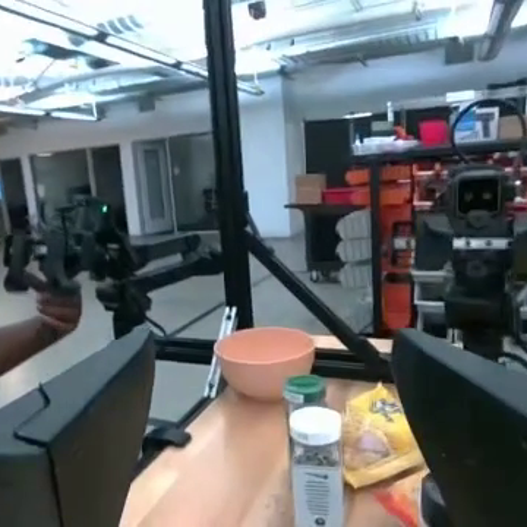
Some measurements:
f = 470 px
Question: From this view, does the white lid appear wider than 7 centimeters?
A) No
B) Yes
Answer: A) No

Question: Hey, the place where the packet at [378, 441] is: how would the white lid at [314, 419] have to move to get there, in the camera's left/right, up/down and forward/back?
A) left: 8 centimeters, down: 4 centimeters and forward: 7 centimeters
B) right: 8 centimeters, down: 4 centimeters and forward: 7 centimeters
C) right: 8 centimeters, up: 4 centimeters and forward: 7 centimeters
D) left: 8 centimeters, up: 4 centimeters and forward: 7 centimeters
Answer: B) right: 8 centimeters, down: 4 centimeters and forward: 7 centimeters

